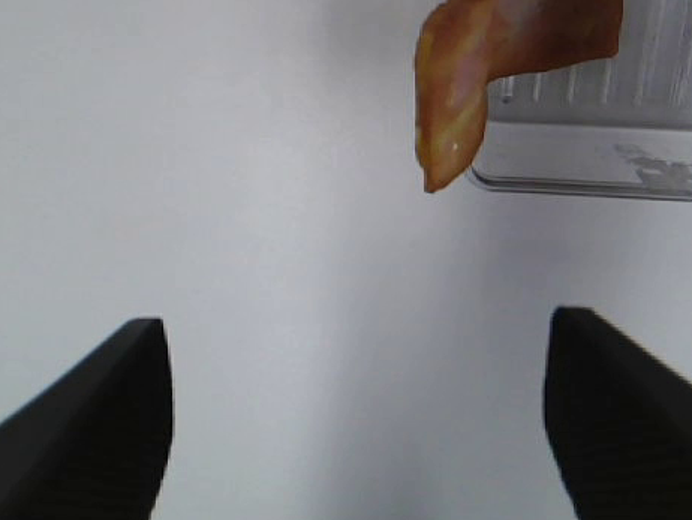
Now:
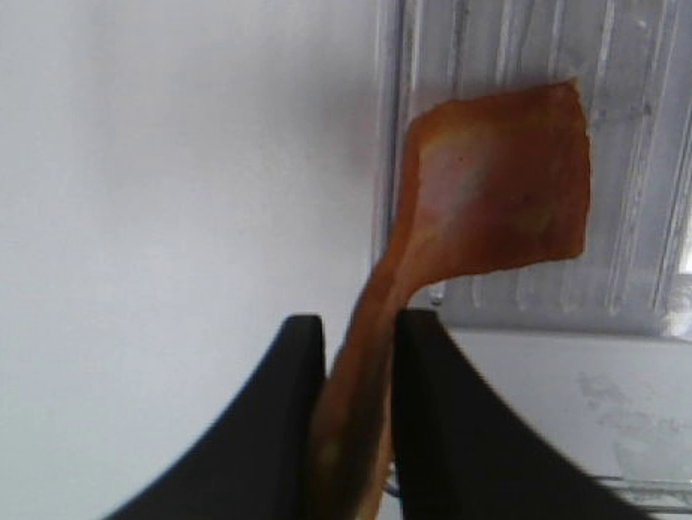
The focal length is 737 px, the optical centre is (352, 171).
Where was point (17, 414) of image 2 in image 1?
[196, 189]
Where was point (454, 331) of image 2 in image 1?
[519, 124]
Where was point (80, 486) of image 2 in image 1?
[238, 248]
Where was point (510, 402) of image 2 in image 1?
[561, 181]
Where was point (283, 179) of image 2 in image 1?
[396, 1]
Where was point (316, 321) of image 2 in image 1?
on the gripper
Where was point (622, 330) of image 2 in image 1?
[647, 121]
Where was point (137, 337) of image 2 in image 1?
[285, 128]
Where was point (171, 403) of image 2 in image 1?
[308, 182]
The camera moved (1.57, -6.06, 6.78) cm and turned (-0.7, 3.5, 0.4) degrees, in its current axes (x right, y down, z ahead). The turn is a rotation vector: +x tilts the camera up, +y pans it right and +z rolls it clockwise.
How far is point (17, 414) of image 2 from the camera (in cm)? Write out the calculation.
Match in image 1: (196, 189)
Lens distortion: small
Corrected for the turn = (196, 189) rotated by (0.7, -3.5, -0.4) degrees = (148, 181)
Parallax in y = 181 - 414 = -233 px
Pixels from centre = 181 - 171 = 10 px
Depth = (focal length · move down - pixels from centre · move ahead) / parallax = (737 · (-6.06) - 10 · 6.78) / (-233) = (-4466.22 - 67.8) / (-233) = -4534.02 / (-233) = 19.5 cm
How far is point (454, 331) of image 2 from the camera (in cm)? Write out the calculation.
Match in image 1: (519, 124)
Lens distortion: small
Corrected for the turn = (519, 124) rotated by (0.7, -3.5, -0.4) degrees = (472, 115)
Parallax in y = 115 - 331 = -216 px
Pixels from centre = 115 - 171 = -56 px
Depth = (focal length · move down - pixels from centre · move ahead) / parallax = (737 · (-6.06) - (-56) · 6.78) / (-216) = (-4466.22 - (-379.68)) / (-216) = -4086.54 / (-216) = 18.9 cm
